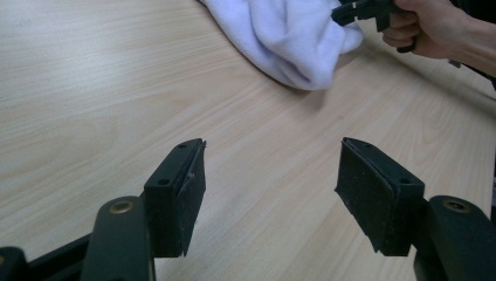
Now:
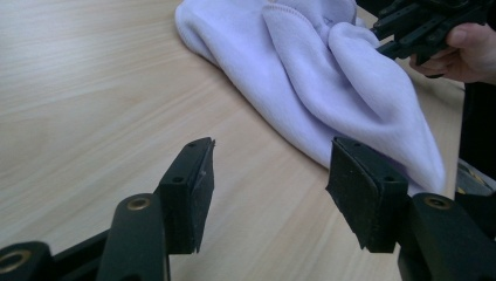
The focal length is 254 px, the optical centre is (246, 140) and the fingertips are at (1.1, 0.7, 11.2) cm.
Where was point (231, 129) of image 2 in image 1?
[270, 132]
